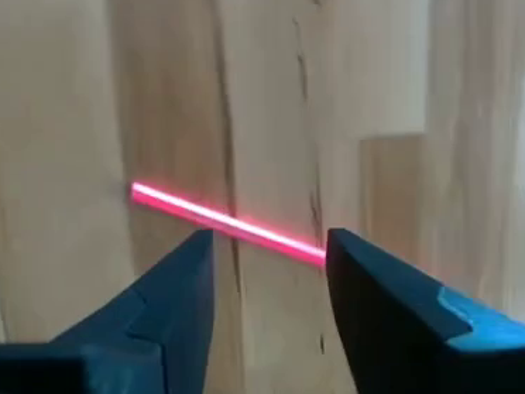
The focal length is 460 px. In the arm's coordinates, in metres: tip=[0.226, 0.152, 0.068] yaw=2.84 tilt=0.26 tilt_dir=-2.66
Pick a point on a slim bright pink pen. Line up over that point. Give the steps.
Slim bright pink pen: at (226, 221)
Where the gripper would land: (222, 178)
Offset right in the picture ≈ 0.002 m
Offset up in the picture ≈ -0.018 m
Picture right, in the arm's axes = (cos(yaw), sin(yaw)) = (cos(2.84), sin(2.84)) = (-0.955, 0.297)
Picture up, in the arm's axes = (-sin(yaw), cos(yaw)) = (-0.297, -0.955)
Move = offset right * picture right + offset up * picture up = 0.002 * (-0.955, 0.297) + (-0.018) * (-0.297, -0.955) = (0.003, 0.018) m
Target = tip + move = (0.226, 0.152) + (0.003, 0.018) = (0.229, 0.170) m
Length of the move = sqrt(0.003^2 + 0.018^2) = 0.018 m
Lined up before the move (within 0.02 m)? 0.018 < 0.02, so yes
